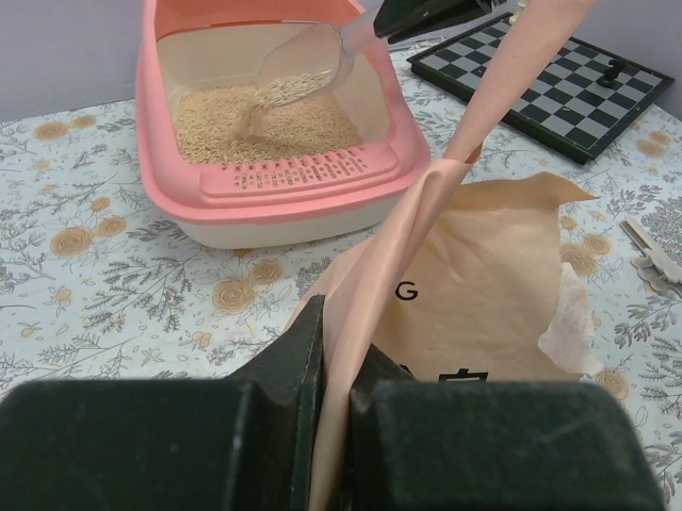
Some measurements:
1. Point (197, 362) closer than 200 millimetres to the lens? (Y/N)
N.
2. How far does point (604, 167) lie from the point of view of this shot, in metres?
About 0.557 metres.
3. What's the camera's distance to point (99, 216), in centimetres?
About 44.8 centimetres.
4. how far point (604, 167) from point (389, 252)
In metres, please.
About 0.598 metres.
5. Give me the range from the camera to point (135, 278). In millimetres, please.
About 403 millimetres.
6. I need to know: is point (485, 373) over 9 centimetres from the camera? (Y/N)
Y.
